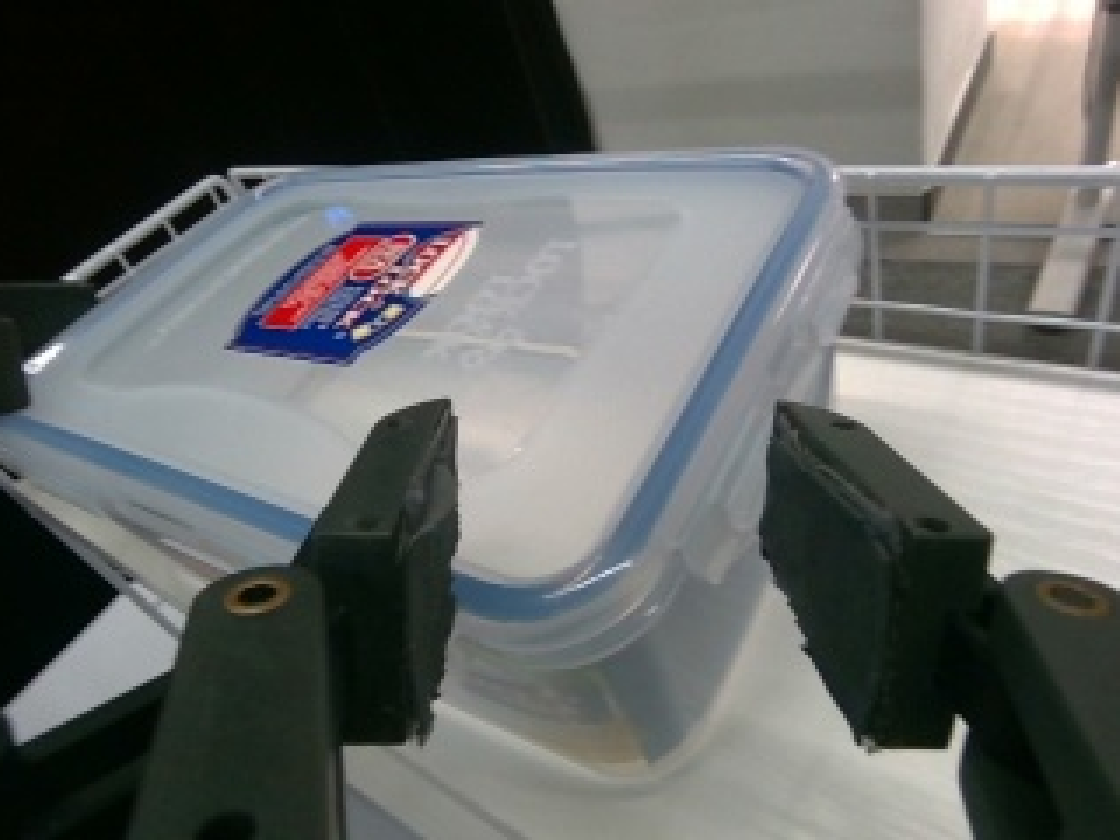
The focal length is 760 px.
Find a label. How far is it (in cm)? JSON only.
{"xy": [365, 281], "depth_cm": 17.9}
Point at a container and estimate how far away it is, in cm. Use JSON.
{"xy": [603, 295], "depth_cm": 14.5}
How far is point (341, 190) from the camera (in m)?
0.23
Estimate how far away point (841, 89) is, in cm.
148.2
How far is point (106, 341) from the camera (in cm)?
20.4
